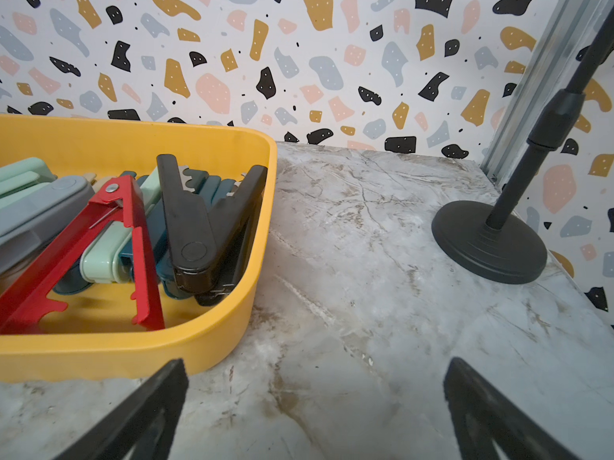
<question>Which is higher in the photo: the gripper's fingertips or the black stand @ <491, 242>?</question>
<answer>The black stand @ <491, 242> is higher in the photo.</answer>
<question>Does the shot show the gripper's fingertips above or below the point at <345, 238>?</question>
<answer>In the shot, the gripper's fingertips are below the point at <345, 238>.</answer>
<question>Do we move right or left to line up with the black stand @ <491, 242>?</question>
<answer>Right for the black stand @ <491, 242>.</answer>
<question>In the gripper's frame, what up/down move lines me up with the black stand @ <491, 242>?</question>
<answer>The gripper should go 53 mm down.</answer>
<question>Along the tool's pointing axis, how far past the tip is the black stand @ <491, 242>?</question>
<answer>177 mm along the approach axis.</answer>
